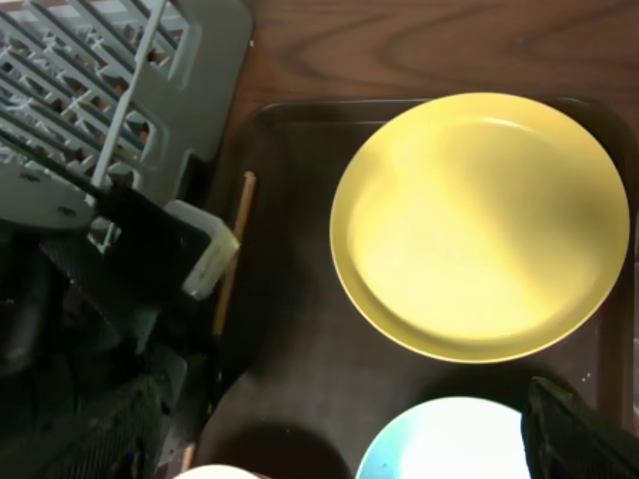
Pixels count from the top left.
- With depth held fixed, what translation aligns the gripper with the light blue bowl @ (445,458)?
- 0.065 meters right, 0.156 meters down
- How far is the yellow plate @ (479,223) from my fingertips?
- about 0.244 meters
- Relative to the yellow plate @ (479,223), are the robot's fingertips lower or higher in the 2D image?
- lower
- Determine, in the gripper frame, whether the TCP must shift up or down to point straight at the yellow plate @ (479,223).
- down
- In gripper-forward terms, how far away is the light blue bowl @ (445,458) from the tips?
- about 0.127 meters
